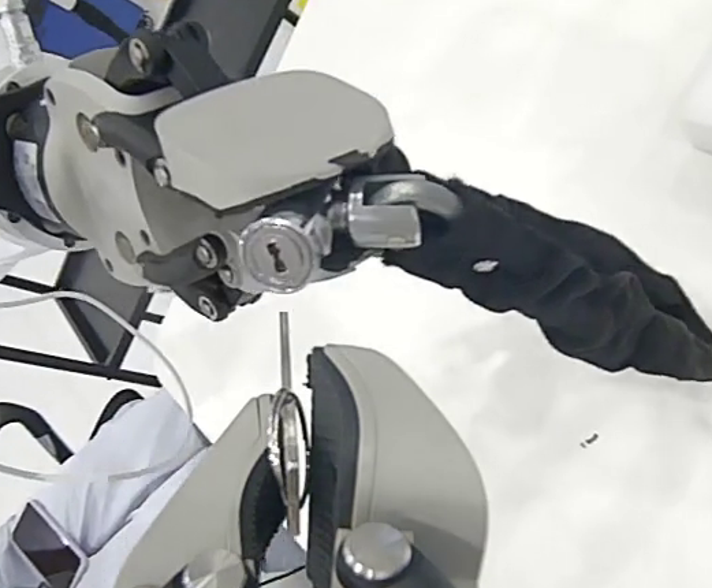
| the surface at x=183, y=371-the surface at x=85, y=178 closer to camera | The surface at x=85, y=178. |
| the surface at x=707, y=26 distance from the surface at x=85, y=178 | 39.9 cm. |
| the keyhole located at x=274, y=255 depth estimate | 15.6 cm. |
| lens-to-surface at x=140, y=454 distance | 84.6 cm. |
| nearer item, the surface at x=500, y=405 vs the surface at x=0, y=332 | The surface at x=500, y=405. |
| depth to the surface at x=38, y=324 | 248.6 cm. |
| depth of the surface at x=707, y=26 | 43.9 cm. |
